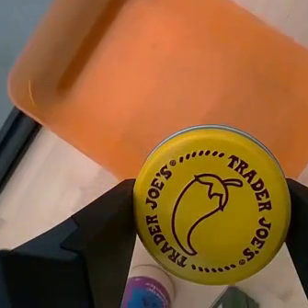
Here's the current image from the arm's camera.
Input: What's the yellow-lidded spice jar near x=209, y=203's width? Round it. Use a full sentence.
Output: The estimated width of the yellow-lidded spice jar near x=209, y=203 is 2 inches.
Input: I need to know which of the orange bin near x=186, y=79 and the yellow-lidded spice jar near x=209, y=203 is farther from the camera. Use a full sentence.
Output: Between the orange bin near x=186, y=79 and the yellow-lidded spice jar near x=209, y=203, the object deeper in the scene is the orange bin.
